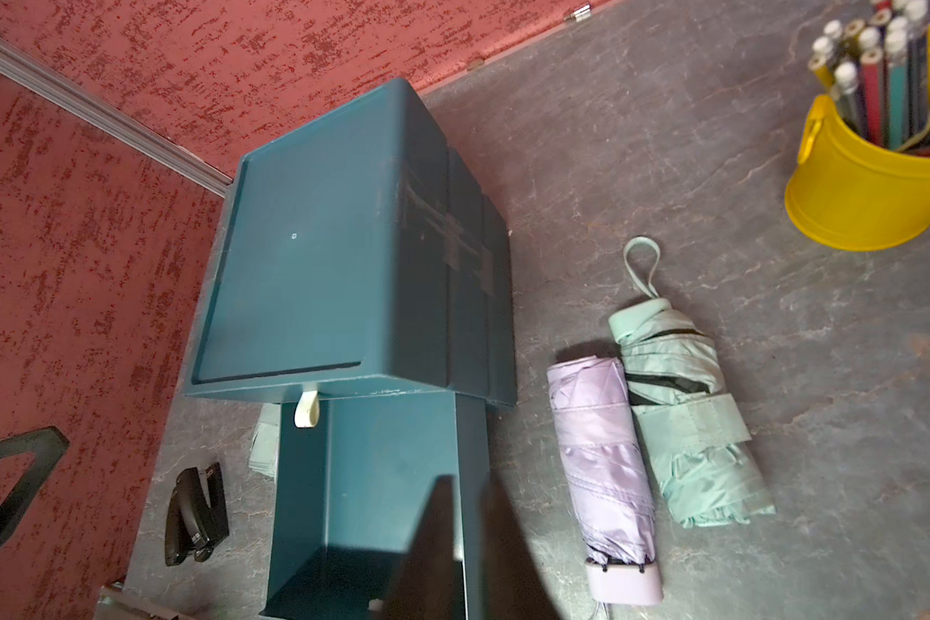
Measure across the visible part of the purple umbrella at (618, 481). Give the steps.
Physical size ≈ 5.9 cm
Edge pixels: (570, 492), (645, 475)
Apparent size = √((645 - 570)² + (492 - 475)²) = 77 px
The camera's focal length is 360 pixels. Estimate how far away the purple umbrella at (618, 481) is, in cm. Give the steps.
Depth = focal length · physical size / apparent size = 360 · 5.9 / 77 = 27.6 cm
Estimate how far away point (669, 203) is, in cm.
37.3
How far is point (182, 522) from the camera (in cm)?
49.3
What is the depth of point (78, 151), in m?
0.64
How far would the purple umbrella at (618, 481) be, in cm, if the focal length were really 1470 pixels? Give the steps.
Depth = focal length · physical size / apparent size = 1470 · 5.9 / 77 = 112.6 cm
